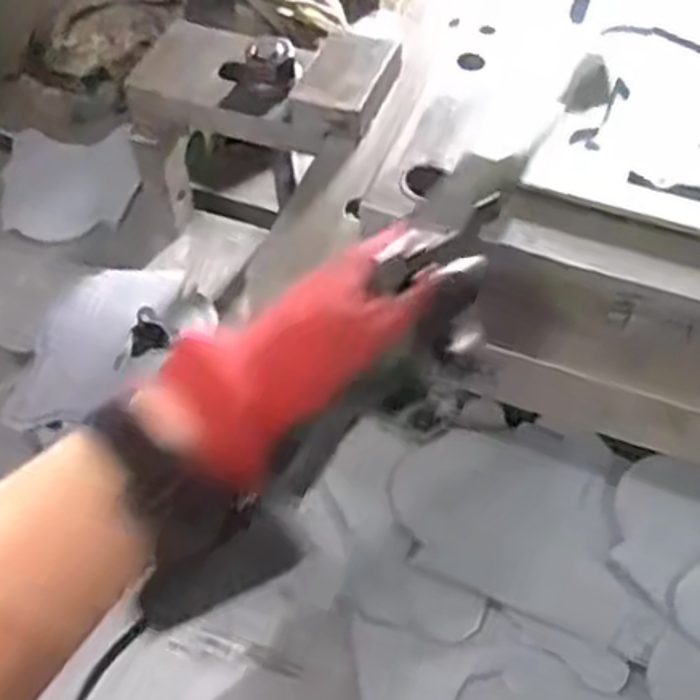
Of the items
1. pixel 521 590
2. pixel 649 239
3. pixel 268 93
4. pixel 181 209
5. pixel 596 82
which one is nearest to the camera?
pixel 596 82

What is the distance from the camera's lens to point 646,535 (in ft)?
1.905

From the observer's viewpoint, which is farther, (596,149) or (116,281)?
(116,281)

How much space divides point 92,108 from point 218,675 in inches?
21.15

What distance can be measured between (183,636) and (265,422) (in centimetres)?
26.1

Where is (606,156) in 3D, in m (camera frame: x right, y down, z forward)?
(0.145, -0.110, 0.548)

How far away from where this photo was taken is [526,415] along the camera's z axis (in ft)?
2.176

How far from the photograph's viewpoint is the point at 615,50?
60.8 centimetres

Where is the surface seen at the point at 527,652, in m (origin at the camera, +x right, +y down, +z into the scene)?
(0.102, 0.174, 0.569)

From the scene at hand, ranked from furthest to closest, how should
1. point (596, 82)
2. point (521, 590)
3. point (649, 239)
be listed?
point (521, 590) > point (649, 239) > point (596, 82)

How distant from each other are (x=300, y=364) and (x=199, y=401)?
41mm

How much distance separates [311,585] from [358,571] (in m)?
0.030

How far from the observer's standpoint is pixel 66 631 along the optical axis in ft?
1.158

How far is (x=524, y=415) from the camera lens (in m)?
0.663

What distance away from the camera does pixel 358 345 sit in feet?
1.245

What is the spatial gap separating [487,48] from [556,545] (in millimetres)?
312

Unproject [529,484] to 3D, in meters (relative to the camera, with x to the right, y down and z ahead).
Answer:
(0.113, 0.085, 0.619)

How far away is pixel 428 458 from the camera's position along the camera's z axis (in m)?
0.634

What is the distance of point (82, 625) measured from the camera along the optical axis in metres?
0.357

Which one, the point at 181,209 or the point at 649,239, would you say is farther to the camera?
the point at 181,209

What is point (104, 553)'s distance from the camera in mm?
353

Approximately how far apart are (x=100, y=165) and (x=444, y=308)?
1.704ft
